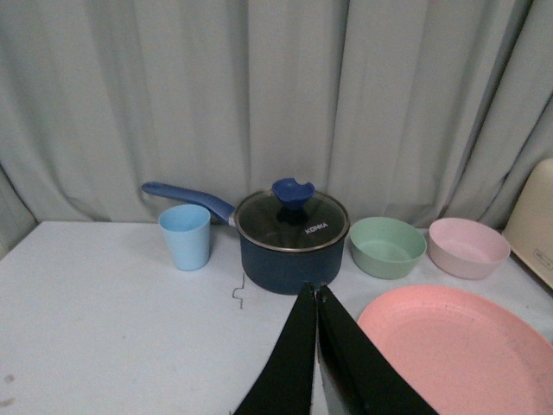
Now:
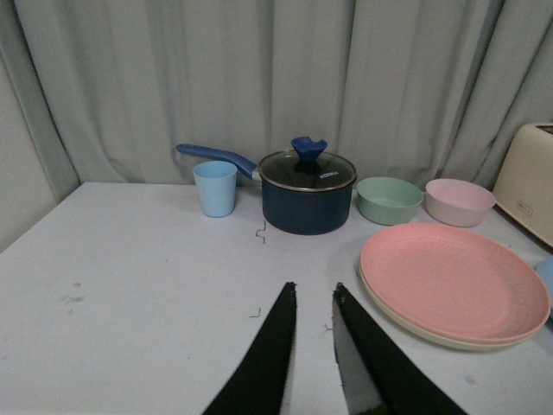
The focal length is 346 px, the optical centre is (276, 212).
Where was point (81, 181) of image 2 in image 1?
[38, 221]
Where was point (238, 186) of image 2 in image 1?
[215, 226]
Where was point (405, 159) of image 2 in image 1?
[405, 196]
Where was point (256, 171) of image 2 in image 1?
[232, 217]
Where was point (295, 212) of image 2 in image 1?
[277, 272]
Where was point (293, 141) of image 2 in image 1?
[275, 185]
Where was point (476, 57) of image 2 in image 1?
[490, 85]
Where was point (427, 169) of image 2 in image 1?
[430, 206]
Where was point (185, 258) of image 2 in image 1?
[146, 333]
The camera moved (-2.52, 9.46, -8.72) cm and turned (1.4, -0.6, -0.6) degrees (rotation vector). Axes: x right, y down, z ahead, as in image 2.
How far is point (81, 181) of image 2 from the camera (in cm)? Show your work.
In image 1: (38, 221)
Lens distortion: small
With the camera's turn undone = (38, 221) rotated by (-1.4, 0.6, 0.6) degrees = (43, 227)
Parallax in y = 227 - 181 = 46 px
Pixels from centre = 227 - 212 = 15 px
Depth = (focal length * move down - pixels from centre * move ahead) / parallax = (346 * 9.46 - 15 * (-8.72)) / 46 = (3273.16 - (-130.8)) / 46 = 3403.96 / 46 = 74.0 cm
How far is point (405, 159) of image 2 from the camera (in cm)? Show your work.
In image 1: (405, 196)
Lens distortion: small
With the camera's turn undone = (405, 196) rotated by (-1.4, 0.6, 0.6) degrees = (409, 206)
Parallax in y = 206 - 159 = 47 px
Pixels from centre = 206 - 212 = -6 px
Depth = (focal length * move down - pixels from centre * move ahead) / parallax = (346 * 9.46 - (-6) * (-8.72)) / 47 = (3273.16 - 52.32) / 47 = 3220.84 / 47 = 68.5 cm
